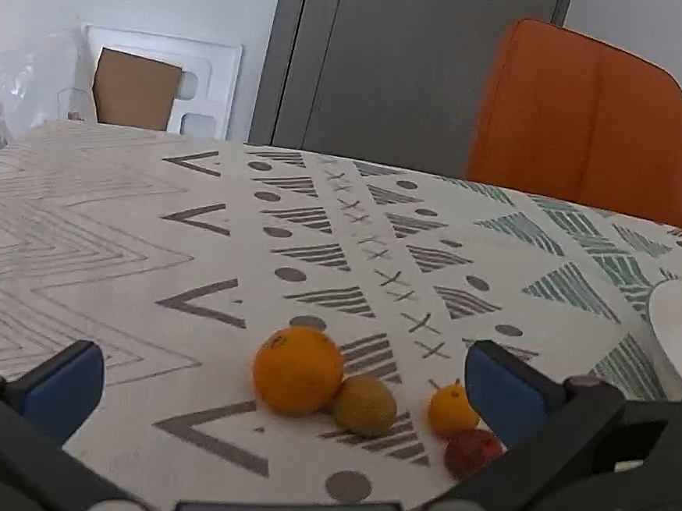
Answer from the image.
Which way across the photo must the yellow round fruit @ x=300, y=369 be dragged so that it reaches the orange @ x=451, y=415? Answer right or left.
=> Right.
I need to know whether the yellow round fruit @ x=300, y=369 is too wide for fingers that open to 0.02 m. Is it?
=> Yep.
